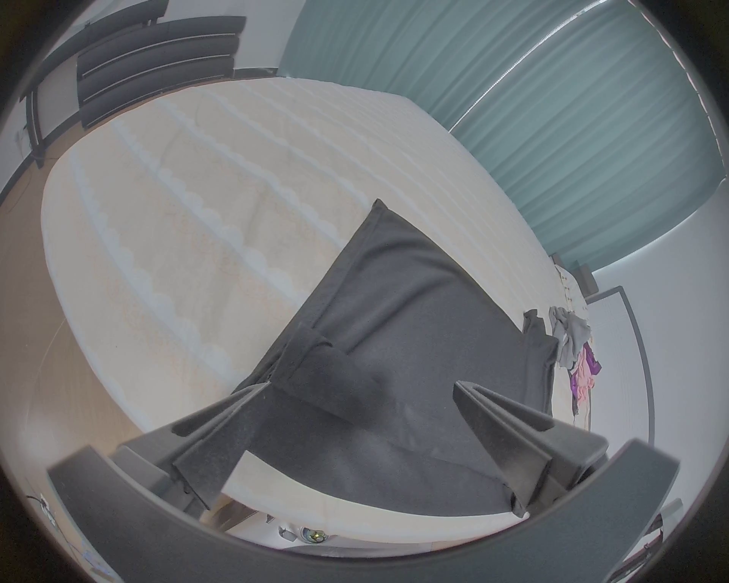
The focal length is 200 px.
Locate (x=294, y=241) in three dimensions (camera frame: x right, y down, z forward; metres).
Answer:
(-0.065, -0.047, 0.175)

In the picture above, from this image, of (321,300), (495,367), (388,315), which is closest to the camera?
(321,300)

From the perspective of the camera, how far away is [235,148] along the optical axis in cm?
17.7

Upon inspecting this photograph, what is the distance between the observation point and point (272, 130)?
0.711 ft

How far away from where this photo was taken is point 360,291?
0.19m

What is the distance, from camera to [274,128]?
0.22 m

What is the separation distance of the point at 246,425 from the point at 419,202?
0.35 metres

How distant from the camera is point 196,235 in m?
0.13

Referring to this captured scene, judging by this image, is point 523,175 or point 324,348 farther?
point 523,175

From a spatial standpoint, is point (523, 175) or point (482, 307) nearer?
point (482, 307)

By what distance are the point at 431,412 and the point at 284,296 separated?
17.8 centimetres

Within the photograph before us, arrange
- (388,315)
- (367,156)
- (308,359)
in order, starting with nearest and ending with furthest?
(308,359) < (388,315) < (367,156)

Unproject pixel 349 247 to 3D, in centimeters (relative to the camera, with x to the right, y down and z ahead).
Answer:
(-1.5, -4.6, 20.3)

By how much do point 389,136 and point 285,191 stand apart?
0.36 meters

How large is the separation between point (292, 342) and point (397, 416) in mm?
111

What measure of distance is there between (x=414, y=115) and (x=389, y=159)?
0.65m

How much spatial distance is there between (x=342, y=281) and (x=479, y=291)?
240mm

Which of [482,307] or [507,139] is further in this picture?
[507,139]

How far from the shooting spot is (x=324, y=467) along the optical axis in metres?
0.11

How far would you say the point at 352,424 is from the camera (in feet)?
0.45

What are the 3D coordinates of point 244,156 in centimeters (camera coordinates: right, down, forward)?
(-13.9, -15.7, 17.9)

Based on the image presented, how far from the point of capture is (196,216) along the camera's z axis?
0.436 ft

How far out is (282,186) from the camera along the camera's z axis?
7.44 inches
